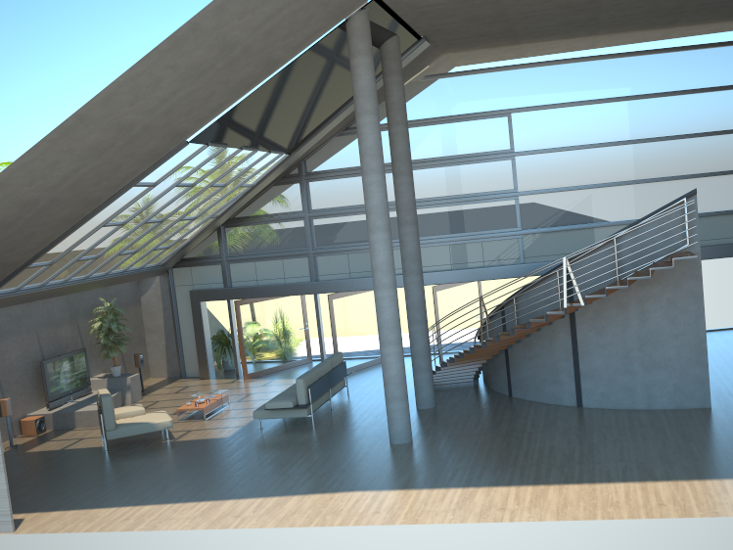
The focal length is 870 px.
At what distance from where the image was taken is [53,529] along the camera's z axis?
1180cm

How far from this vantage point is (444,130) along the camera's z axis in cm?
1974

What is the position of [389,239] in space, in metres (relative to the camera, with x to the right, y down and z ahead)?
(0.36, -0.57, 13.90)

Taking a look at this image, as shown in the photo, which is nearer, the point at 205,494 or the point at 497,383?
the point at 205,494

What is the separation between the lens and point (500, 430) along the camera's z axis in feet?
46.7

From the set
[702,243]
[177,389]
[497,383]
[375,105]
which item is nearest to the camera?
[375,105]

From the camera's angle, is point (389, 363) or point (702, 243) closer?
point (389, 363)

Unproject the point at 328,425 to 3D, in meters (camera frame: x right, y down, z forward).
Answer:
(-0.70, 2.75, 15.90)

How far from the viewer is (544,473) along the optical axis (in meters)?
11.8

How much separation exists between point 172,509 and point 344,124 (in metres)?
10.6

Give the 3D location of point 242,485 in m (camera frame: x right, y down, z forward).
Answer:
(-1.82, 3.10, 12.79)

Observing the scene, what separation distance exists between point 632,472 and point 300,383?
6549 millimetres

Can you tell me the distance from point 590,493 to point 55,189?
28.5 ft

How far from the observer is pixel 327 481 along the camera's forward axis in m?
12.6

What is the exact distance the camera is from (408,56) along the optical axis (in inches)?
687

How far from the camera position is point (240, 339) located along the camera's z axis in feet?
70.1

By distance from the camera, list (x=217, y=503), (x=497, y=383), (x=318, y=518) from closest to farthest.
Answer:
(x=318, y=518) < (x=217, y=503) < (x=497, y=383)

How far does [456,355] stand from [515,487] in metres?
4.77

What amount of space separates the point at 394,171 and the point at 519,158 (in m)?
4.56

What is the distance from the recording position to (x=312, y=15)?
41.7ft

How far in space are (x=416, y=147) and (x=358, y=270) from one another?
3.19 m

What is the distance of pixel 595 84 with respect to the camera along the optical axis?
1918 cm
